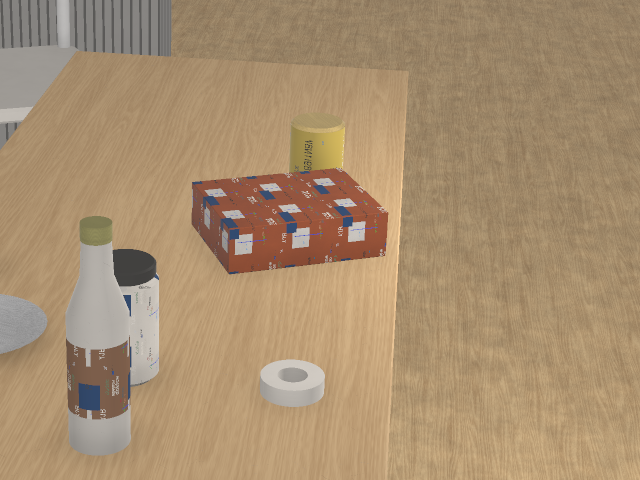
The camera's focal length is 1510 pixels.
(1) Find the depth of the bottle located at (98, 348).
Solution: approx. 1.40m
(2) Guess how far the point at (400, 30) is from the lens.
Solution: approx. 5.31m
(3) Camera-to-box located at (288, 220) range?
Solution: approx. 1.85m
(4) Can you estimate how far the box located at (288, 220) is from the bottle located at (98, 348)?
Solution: approx. 0.49m
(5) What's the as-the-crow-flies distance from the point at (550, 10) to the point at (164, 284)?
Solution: approx. 4.09m
